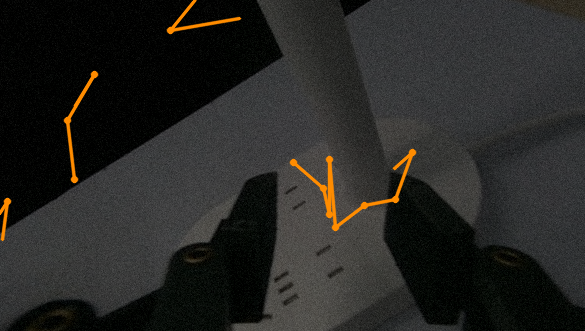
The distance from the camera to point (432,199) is 8.3 cm.
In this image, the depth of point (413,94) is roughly 25.0 cm.
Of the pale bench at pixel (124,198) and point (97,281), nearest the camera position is point (97,281).
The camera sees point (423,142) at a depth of 18.2 cm.
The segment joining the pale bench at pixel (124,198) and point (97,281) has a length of 7.7 cm.
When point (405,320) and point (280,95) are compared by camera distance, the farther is point (280,95).
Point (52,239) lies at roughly 30.8 cm from the camera.
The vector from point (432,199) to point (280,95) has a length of 24.2 cm.
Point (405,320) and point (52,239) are 31.1 cm apart.
